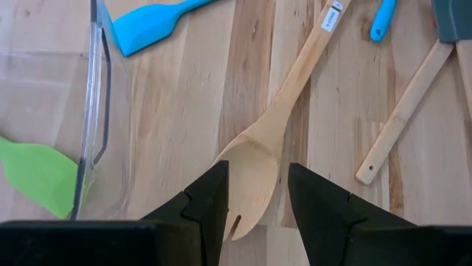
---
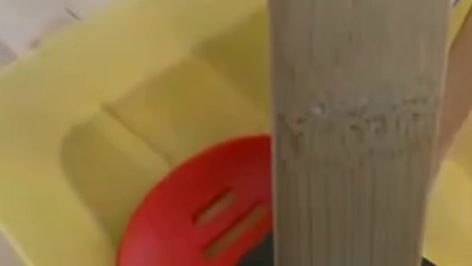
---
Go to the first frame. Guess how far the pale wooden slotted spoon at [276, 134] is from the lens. About 225 mm.
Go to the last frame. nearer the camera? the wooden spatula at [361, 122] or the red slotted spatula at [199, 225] The wooden spatula, I think.
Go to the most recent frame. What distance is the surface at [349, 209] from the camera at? The surface at [349, 209] sits about 59 mm away.
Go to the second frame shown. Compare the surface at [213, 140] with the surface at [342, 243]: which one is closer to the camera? The surface at [342, 243] is in front.
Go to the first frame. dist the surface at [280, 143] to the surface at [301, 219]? Looks like 138 mm.
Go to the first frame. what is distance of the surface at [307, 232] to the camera About 85 mm.
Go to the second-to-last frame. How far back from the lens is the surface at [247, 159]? I'd estimate 216 mm.
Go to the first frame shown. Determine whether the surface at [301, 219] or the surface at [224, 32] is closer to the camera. The surface at [301, 219], by the look of it.
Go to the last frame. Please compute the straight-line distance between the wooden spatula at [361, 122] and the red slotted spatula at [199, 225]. 166 mm or so.
